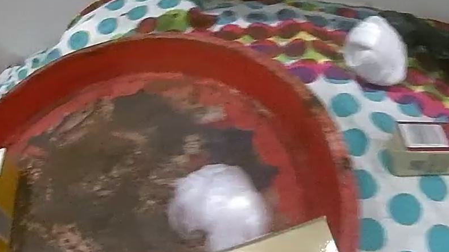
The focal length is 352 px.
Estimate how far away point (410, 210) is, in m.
0.223
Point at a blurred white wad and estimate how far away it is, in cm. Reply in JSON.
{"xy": [216, 206], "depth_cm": 18.5}
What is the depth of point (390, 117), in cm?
27.2
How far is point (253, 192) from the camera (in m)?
0.193
